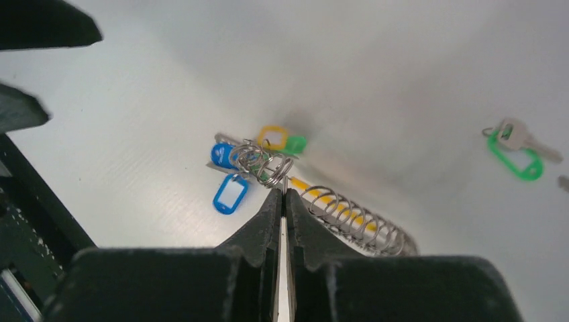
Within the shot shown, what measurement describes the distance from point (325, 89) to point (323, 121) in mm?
29

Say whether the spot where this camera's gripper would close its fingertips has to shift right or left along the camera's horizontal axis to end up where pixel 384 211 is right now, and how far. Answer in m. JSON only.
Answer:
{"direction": "right", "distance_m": 0.085}

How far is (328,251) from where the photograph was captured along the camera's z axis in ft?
0.243

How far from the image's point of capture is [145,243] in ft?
0.913

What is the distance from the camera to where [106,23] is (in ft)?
0.995

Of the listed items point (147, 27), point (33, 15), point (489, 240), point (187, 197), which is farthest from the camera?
point (147, 27)

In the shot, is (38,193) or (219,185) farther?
(38,193)

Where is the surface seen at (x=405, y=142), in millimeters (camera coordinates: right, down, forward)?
(102, -16, 247)

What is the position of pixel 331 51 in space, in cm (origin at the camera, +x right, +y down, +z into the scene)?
(4.1, -10.0, 26.3)

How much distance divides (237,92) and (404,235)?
0.647ft

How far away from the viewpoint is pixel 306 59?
26.6 centimetres

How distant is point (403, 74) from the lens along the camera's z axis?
25.2cm

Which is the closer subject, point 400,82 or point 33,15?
point 33,15

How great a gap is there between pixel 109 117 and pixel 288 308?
0.308 meters

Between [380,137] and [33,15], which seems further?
[380,137]

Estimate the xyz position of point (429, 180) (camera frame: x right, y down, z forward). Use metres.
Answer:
(0.120, 0.016, 0.242)

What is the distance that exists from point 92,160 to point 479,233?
1.201ft

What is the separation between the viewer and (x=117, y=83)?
0.296 m

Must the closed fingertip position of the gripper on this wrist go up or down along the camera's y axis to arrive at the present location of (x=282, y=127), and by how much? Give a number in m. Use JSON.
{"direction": "up", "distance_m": 0.048}

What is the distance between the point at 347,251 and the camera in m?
0.074

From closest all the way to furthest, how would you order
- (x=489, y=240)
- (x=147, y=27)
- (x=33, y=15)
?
(x=33, y=15) < (x=489, y=240) < (x=147, y=27)

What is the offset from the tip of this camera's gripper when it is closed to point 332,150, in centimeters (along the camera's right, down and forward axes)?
(4.2, -2.6, 10.7)

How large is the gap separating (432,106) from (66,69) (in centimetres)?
37.1

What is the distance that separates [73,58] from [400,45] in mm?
334

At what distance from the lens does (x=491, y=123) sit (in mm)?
237

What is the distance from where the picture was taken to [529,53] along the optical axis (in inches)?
9.33

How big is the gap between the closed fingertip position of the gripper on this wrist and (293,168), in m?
0.112
